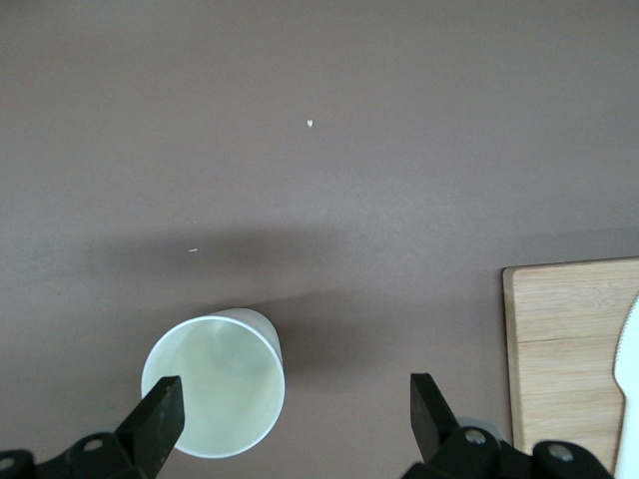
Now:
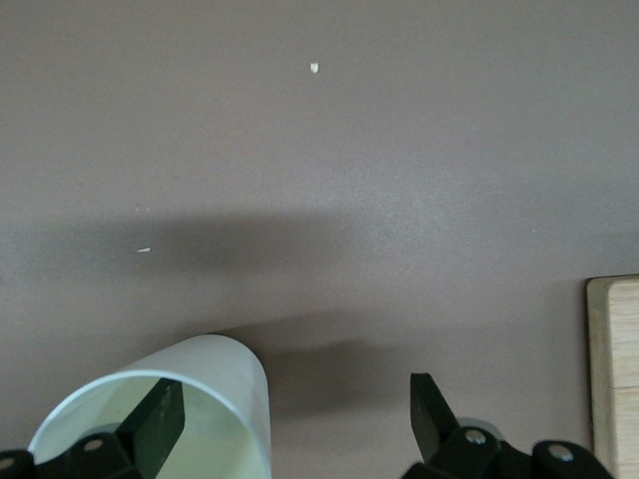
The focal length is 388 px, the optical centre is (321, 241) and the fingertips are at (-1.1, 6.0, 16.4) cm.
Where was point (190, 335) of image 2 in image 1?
[226, 307]
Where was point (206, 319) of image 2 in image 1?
[236, 297]
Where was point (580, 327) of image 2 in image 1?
[499, 302]
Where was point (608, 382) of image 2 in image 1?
[514, 339]
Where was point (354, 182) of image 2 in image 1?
[338, 201]
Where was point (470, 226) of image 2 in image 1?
[420, 231]
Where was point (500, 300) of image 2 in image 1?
[442, 283]
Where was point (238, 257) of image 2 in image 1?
[257, 255]
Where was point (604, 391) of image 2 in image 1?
[512, 345]
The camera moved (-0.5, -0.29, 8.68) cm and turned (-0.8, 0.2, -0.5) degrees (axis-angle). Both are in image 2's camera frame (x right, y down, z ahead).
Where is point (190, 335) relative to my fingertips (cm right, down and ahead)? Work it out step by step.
Match in image 1: (226, 307)
Lens distortion: small
Corrected for the turn = (226, 307) rotated by (0.8, -0.2, 0.5) degrees = (224, 301)
Disparity in x = 224 - 190 = 34 px
Pixels from centre = 224 - 321 = -97 px
Depth = (focal length · move right - pixels from centre · move ahead) / disparity = (388 · (-0.5) - (-97) · 8.68) / 34 = (-194 - (-841.96)) / 34 = 647.96 / 34 = 19.1 cm
Right of the camera = (x - centre x) · depth / focal length = (190 - 321) · 19.1 / 388 = -6.4 cm
Down from the camera = (y - centre y) · depth / focal length = (335 - 241) · 19.1 / 388 = 4.6 cm
Offset = (right, down, depth) - fingertips = (-6.4, 4.6, 19.1) - (-1.1, 6.0, 16.4) = (-5.3, -1.4, 2.7) cm
If I closed now, would that point be between the fingertips? no
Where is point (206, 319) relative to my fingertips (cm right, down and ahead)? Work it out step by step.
Match in image 1: (236, 297)
Lens distortion: small
Corrected for the turn = (236, 297) rotated by (0.8, -0.2, 0.5) degrees = (234, 291)
Disparity in x = 234 - 206 = 28 px
Pixels from centre = 234 - 321 = -87 px
Depth = (focal length · move right - pixels from centre · move ahead) / disparity = (388 · (-0.5) - (-87) · 8.68) / 28 = (-194 - (-755.16)) / 28 = 561.16 / 28 = 20.0 cm
Right of the camera = (x - centre x) · depth / focal length = (206 - 321) · 20.0 / 388 = -5.9 cm
Down from the camera = (y - centre y) · depth / focal length = (319 - 241) · 20.0 / 388 = 4.0 cm
Offset = (right, down, depth) - fingertips = (-5.9, 4.0, 20.0) - (-1.1, 6.0, 16.4) = (-4.8, -2.0, 3.6) cm
If I closed now, would that point be between the fingertips? no
